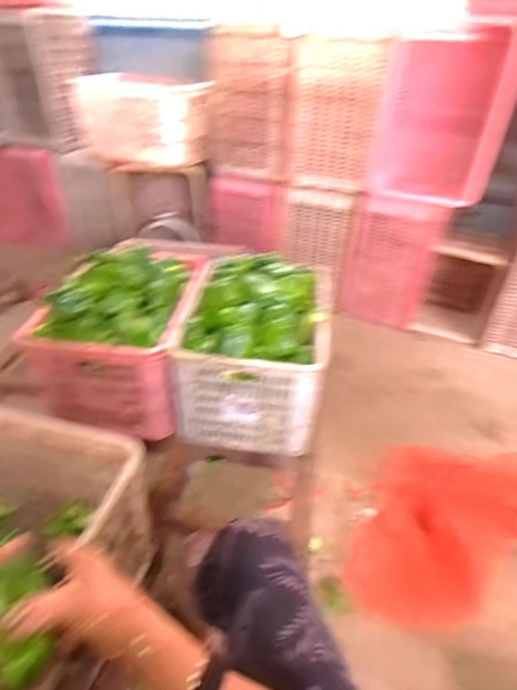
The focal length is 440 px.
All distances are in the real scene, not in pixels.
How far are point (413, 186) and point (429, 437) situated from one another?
35.67 inches

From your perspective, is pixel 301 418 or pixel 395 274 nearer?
pixel 301 418

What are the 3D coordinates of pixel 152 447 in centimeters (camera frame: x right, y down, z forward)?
(-28.1, 27.2, 114.2)

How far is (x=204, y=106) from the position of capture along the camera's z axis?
187.3 centimetres

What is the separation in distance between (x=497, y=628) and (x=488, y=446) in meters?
0.488

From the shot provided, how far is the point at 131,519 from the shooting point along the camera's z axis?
28.87 inches

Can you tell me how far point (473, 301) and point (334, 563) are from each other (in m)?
1.154

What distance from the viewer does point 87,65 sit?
7.059 feet

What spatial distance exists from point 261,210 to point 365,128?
2.451 feet

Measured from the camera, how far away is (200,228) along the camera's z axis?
7.554ft

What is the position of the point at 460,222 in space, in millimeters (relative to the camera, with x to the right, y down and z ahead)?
(699, -424, 1525)

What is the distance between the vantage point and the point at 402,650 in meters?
0.821

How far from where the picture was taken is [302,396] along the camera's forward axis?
3.170 ft

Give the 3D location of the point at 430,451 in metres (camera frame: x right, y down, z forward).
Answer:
(0.417, 0.259, 1.058)

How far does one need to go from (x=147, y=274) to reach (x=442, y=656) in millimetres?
1112

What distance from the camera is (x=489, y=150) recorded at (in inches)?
55.07

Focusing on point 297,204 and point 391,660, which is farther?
point 297,204

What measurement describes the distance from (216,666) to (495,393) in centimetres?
137.5

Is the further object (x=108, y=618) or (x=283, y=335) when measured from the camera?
(x=283, y=335)

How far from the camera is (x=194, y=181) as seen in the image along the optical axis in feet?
6.945

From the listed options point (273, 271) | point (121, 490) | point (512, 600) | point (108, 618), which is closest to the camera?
point (108, 618)

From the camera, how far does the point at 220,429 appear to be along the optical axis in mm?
1088

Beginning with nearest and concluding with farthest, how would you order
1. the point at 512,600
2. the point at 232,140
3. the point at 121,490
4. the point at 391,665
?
the point at 121,490 < the point at 391,665 < the point at 512,600 < the point at 232,140
